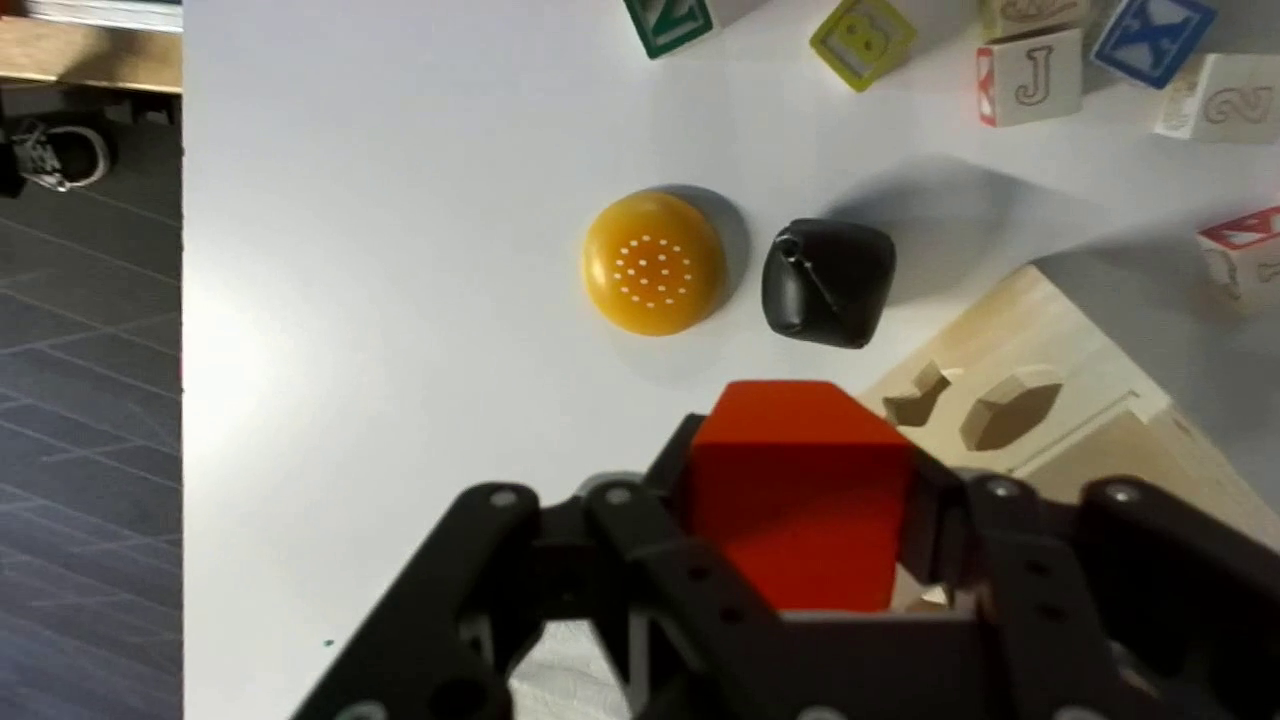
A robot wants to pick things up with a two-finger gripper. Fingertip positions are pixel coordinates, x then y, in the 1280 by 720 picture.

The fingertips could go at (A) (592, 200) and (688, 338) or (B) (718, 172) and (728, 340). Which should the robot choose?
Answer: A

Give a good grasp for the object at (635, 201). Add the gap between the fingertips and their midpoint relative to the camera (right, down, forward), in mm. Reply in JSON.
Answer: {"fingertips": [[644, 177], [661, 342]], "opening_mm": 85, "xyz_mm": [4, -50, 363]}

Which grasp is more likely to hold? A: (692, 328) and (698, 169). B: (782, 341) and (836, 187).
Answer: B

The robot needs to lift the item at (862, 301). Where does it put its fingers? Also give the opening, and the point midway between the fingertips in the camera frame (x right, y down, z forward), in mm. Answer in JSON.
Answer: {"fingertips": [[749, 309], [901, 221]], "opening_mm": 77, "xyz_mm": [80, -44, 331]}

